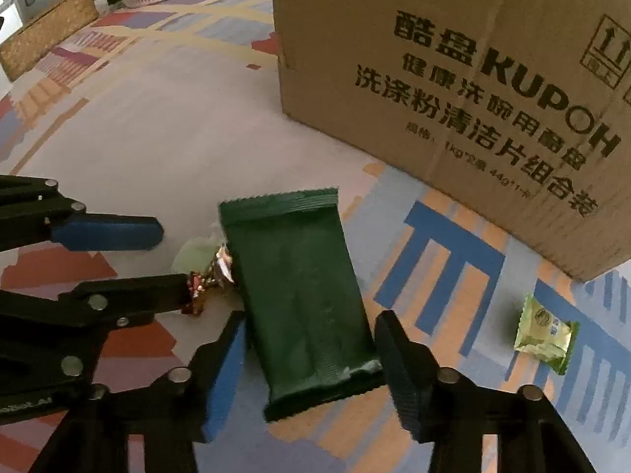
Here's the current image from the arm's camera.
From the camera's perspective, is 'to the right of the dark green snack packet at [294, 275]' a wrong description of where the small light green packet at [545, 337] is?
=> no
If the frame stays fixed, which way must the picture move to put the small light green packet at [545, 337] in the centre, right or left?
=> left
Should the camera swing right or left to carry the cardboard box at [450, 38] away from the centre of the view?
=> left
